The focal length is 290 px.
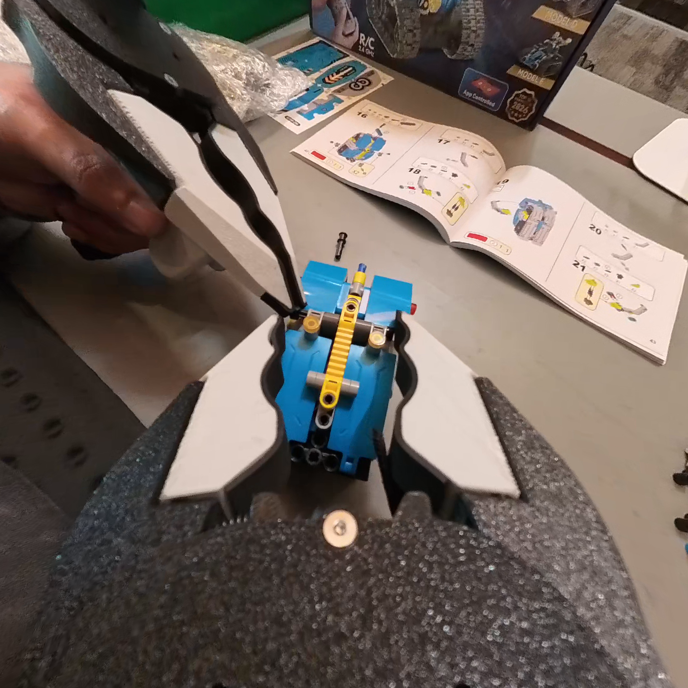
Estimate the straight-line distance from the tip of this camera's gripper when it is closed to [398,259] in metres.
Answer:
0.118

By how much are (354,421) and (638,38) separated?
3650 millimetres

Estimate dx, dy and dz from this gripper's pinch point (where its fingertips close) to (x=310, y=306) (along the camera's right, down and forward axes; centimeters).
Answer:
(-1.7, -0.5, 0.3)

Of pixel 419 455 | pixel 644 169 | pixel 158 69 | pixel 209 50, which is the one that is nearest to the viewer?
pixel 419 455

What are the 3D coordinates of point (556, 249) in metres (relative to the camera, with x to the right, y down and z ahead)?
(0.184, -0.082, 0.250)

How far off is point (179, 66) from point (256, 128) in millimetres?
189

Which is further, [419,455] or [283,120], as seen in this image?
[283,120]

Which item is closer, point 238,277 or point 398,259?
point 238,277

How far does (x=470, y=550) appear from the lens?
0.160 feet

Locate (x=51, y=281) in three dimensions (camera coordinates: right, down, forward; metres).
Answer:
(-0.213, -0.045, 0.209)

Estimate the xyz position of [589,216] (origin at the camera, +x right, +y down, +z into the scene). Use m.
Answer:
(0.231, -0.120, 0.272)

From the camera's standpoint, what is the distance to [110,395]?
0.576 feet

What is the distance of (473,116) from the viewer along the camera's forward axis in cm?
34.0

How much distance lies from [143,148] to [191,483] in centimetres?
11.7

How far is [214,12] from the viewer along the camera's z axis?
32.1 centimetres

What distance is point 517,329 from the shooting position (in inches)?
8.86

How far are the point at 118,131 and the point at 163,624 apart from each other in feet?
0.453

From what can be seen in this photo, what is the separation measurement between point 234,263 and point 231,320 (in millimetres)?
93

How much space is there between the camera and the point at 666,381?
0.215 metres

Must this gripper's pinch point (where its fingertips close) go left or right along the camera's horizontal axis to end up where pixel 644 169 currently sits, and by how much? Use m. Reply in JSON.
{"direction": "right", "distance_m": 0.329}

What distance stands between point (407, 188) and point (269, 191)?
0.152m

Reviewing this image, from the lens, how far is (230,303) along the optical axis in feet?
0.703

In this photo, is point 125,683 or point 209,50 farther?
point 209,50

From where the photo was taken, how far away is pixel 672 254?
266 mm

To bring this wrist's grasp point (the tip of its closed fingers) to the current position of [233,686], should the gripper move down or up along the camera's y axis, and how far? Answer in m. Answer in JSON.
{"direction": "down", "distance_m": 0.058}

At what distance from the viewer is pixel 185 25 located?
0.308 metres

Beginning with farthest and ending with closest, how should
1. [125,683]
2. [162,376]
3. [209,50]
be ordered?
[209,50], [162,376], [125,683]
